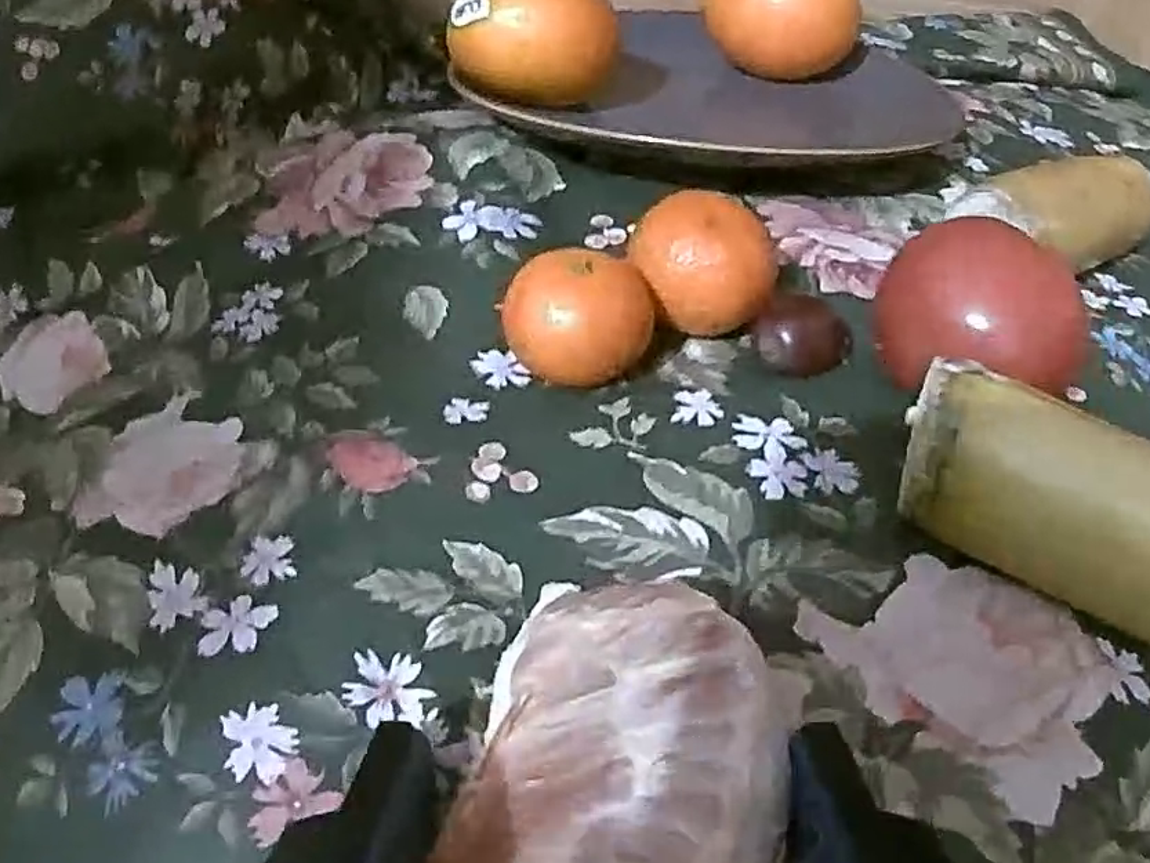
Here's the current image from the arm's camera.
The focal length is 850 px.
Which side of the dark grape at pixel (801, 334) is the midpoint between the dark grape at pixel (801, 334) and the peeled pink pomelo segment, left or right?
Left.
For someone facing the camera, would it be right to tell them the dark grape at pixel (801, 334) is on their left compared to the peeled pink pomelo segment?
Yes.
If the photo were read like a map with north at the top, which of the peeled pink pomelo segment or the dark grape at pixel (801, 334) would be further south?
The peeled pink pomelo segment.
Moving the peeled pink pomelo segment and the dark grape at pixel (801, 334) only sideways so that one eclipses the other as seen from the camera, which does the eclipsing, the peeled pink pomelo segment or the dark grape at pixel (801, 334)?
The peeled pink pomelo segment.
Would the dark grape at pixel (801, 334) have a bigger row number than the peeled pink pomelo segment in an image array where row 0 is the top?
No.
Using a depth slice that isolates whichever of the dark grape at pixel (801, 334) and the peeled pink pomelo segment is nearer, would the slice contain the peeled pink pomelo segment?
Yes.
